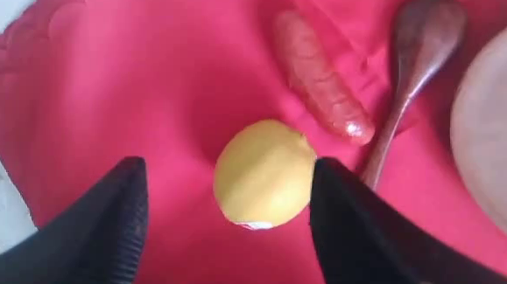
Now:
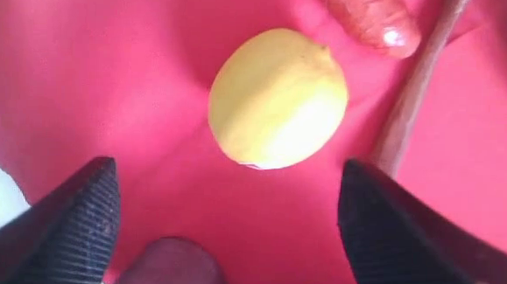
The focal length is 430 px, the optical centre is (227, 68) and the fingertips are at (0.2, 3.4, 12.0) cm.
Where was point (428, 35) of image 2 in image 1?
[380, 129]
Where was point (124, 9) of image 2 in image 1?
[150, 100]
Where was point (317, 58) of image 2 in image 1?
[296, 143]
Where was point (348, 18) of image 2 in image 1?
[319, 114]
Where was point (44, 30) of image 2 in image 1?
[85, 114]
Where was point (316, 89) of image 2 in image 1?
[295, 166]
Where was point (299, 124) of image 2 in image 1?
[282, 192]
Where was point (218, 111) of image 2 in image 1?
[221, 181]
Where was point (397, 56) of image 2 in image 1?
[357, 143]
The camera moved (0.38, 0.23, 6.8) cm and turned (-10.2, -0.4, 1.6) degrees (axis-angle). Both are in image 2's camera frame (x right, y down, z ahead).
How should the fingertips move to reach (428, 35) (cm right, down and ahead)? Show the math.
In image 1: (380, 129)
Lens distortion: small
Corrected for the turn = (380, 129) rotated by (10.2, 0.4, -1.6) degrees = (383, 48)
Disparity in x = 383 - 428 = -45 px
Pixels from centre = 383 - 227 = 156 px
Depth = (focal length * move right - pixels from centre * move ahead) / disparity = (430 * 0.38 - 156 * 6.8) / (-45) = (163.4 - 1060.8) / (-45) = -897.4 / (-45) = 19.9 cm
Right of the camera = (x - centre x) * depth / focal length = (428 - 227) * 19.9 / 430 = 9.3 cm
Down from the camera = (y - centre y) * depth / focal length = (35 - 68) * 19.9 / 430 = -1.5 cm
From the fingertips = (right, down, depth) - fingertips = (9.3, -1.5, 19.9) - (0.2, 3.4, 12.0) = (9.1, -4.9, 7.9) cm
Between the fingers? no
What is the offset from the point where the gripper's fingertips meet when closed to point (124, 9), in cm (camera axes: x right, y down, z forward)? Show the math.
In image 1: (150, 100)
Lens distortion: small
Corrected for the turn = (150, 100) rotated by (10.2, 0.4, -1.6) degrees = (153, 25)
Disparity in x = 153 - 124 = 29 px
Pixels from centre = 153 - 227 = -74 px
Depth = (focal length * move right - pixels from centre * move ahead) / disparity = (430 * 0.38 - (-74) * 6.8) / 29 = (163.4 - (-503.2)) / 29 = 666.6 / 29 = 23.0 cm
Right of the camera = (x - centre x) * depth / focal length = (124 - 227) * 23.0 / 430 = -5.5 cm
Down from the camera = (y - centre y) * depth / focal length = (9 - 68) * 23.0 / 430 = -3.2 cm
From the fingertips = (right, down, depth) - fingertips = (-5.5, -3.2, 23.0) - (0.2, 3.4, 12.0) = (-5.7, -6.6, 11.0) cm
Between the fingers? no
